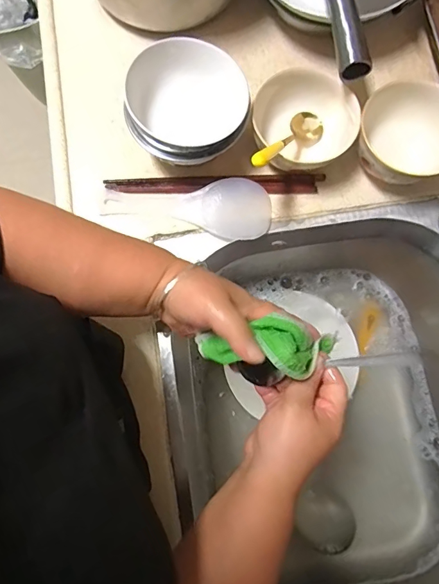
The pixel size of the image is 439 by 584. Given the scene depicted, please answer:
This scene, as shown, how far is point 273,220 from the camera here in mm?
505

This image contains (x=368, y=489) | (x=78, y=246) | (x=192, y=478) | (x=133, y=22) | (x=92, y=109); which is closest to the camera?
(x=78, y=246)

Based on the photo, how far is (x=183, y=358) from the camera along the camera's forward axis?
1.638 feet

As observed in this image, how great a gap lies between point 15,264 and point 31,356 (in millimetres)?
98

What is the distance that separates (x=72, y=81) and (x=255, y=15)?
21.83 inches

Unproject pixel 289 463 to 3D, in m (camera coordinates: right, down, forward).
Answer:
(0.054, 0.135, 0.343)

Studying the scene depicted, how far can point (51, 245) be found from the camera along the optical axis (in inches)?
12.36

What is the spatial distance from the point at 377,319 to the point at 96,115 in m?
0.784

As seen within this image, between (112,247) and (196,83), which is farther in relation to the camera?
(196,83)

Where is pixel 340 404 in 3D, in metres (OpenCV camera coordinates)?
(0.104, 0.098, 0.381)

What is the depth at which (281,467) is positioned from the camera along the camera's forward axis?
342mm

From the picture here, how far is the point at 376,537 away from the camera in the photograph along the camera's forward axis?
1.993 ft

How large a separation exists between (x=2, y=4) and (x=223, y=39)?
0.425 m

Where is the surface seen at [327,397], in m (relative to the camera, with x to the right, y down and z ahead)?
(0.094, 0.093, 0.386)

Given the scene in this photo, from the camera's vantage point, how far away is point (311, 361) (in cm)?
38.0

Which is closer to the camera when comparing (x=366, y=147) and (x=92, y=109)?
(x=366, y=147)

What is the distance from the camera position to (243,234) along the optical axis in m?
0.491

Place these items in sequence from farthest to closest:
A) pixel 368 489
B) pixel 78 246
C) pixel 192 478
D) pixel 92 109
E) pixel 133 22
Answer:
pixel 92 109 → pixel 368 489 → pixel 133 22 → pixel 192 478 → pixel 78 246

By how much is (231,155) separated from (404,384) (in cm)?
41.5

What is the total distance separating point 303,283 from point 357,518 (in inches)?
13.18

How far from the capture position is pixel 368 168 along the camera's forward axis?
0.488m

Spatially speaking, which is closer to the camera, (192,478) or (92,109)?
(192,478)

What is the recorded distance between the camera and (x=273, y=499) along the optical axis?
0.336m
